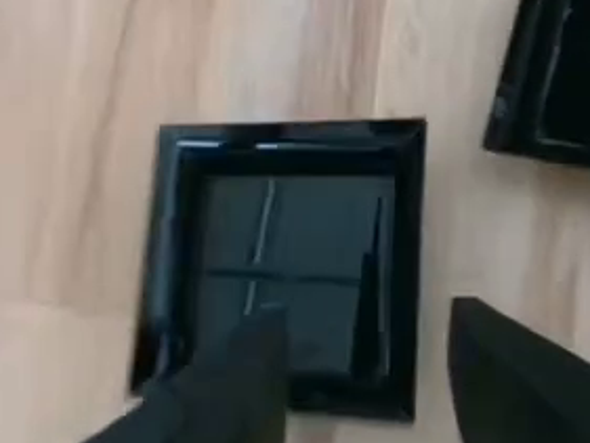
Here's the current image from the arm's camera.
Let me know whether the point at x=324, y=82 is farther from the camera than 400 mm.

No

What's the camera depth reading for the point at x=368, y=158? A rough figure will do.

151 mm

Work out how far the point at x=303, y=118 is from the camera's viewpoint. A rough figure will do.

164 mm

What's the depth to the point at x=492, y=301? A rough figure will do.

142 mm

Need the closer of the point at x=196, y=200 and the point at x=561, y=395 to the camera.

The point at x=561, y=395

